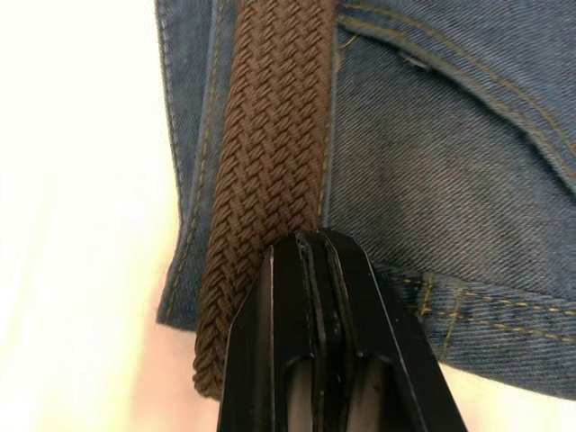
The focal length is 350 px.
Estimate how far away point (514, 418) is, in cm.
8.5
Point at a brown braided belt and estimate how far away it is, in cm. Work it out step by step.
Position in the image: (268, 186)
Opposite edges: (215, 191), (319, 205)
Span in pixels = √((319 - 215)² + (205 - 191)²) = 105 px
Actual span ≈ 2.9 cm
Depth = focal length × actual span / span in pixels = 350 × 2.9 / 105 = 9.7 cm
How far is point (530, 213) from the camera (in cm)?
9.2
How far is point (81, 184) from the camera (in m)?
0.129
